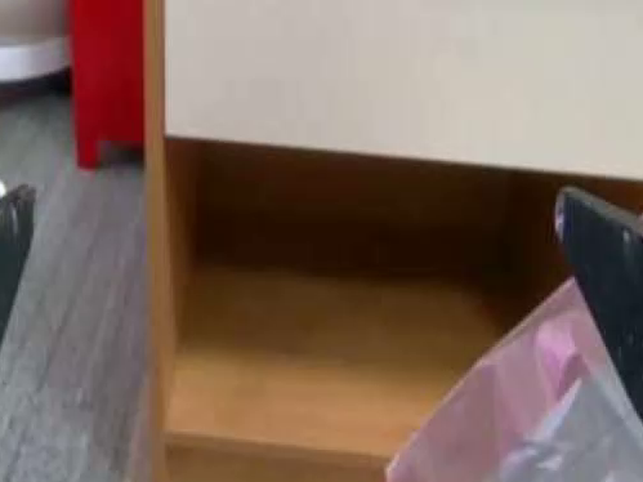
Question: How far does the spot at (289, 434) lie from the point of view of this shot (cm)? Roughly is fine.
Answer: The z-distance from the camera to the spot at (289, 434) is 54 centimetres.

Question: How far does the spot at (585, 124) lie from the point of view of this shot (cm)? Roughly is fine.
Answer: The z-distance from the camera to the spot at (585, 124) is 42 centimetres.

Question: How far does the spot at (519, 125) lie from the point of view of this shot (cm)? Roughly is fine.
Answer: The z-distance from the camera to the spot at (519, 125) is 42 centimetres.

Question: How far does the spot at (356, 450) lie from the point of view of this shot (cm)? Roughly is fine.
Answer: The z-distance from the camera to the spot at (356, 450) is 54 centimetres.

